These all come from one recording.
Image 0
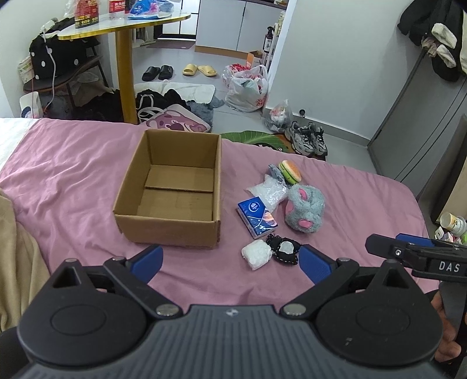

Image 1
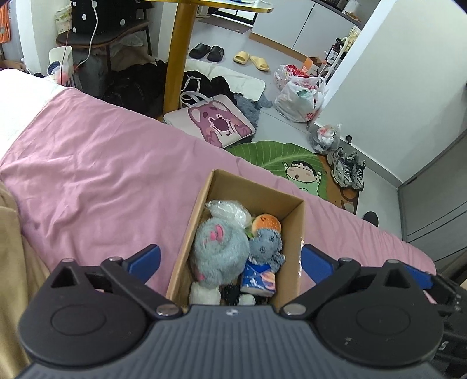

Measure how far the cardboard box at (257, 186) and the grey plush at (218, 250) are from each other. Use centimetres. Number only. 10.9
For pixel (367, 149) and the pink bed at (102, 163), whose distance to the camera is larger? pixel (367, 149)
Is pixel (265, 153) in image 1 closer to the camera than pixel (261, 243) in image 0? No.
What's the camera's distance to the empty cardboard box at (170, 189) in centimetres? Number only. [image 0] 41.7
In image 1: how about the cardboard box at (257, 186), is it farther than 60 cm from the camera No.
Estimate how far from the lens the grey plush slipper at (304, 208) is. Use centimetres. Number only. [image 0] 36.8
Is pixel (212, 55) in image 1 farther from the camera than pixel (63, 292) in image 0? Yes.
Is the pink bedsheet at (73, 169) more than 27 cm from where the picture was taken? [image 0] Yes.
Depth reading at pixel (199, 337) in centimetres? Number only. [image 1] 4.8
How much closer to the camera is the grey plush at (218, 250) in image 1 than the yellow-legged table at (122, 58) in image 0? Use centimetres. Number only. 42.8
